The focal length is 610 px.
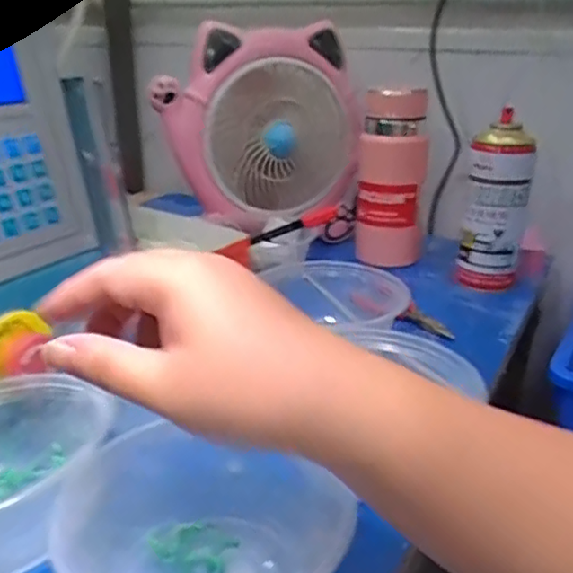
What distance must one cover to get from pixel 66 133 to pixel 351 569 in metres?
0.334

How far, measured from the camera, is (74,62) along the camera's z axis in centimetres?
95.3

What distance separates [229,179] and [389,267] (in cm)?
21.5

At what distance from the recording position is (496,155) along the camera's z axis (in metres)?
0.599

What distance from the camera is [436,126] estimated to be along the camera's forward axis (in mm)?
777

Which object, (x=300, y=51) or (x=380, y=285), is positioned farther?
(x=300, y=51)

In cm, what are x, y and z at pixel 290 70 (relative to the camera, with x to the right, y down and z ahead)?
(0.5, -26.1, 73.3)

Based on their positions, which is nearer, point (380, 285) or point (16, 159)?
point (16, 159)

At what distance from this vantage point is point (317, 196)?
76.1 cm

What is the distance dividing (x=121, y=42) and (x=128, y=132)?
139 millimetres

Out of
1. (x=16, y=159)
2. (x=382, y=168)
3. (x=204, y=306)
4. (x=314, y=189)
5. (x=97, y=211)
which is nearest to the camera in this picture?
(x=204, y=306)

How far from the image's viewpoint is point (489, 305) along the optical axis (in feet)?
1.988

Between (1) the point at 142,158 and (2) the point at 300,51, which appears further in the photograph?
(1) the point at 142,158

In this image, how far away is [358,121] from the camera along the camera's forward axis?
722mm

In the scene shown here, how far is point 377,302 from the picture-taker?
1.839 feet

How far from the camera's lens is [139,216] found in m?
0.636

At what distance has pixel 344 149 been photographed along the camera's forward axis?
2.412 feet

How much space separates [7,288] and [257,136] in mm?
380

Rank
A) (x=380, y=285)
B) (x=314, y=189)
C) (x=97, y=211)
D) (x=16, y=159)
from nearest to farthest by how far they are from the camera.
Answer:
(x=16, y=159) < (x=97, y=211) < (x=380, y=285) < (x=314, y=189)

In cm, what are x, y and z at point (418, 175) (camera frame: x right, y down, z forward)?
(14.3, -12.0, 65.5)

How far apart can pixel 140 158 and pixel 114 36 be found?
194mm

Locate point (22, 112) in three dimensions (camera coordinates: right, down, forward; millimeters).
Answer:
(-173, -113, 395)

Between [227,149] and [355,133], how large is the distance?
15.4 centimetres
